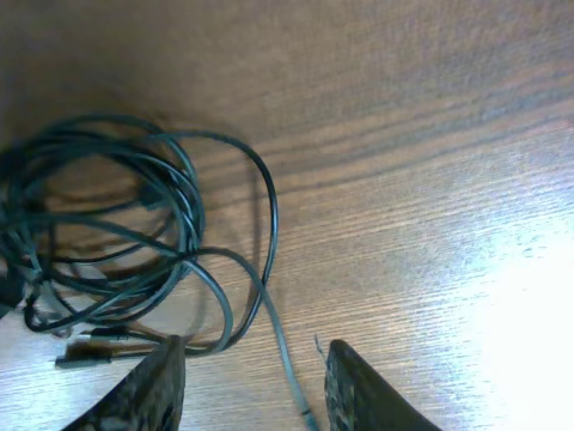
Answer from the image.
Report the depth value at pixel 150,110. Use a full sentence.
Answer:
From where the picture was taken, pixel 150,110 is about 19.8 cm away.
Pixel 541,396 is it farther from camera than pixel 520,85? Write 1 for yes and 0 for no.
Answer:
1
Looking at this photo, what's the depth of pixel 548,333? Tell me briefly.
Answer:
Pixel 548,333 sits 20.1 cm from the camera.
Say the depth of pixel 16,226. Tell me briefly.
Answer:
The range from the camera to pixel 16,226 is 20.4 cm.
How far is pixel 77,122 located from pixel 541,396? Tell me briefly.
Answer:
Pixel 77,122 and pixel 541,396 are 28.5 cm apart.
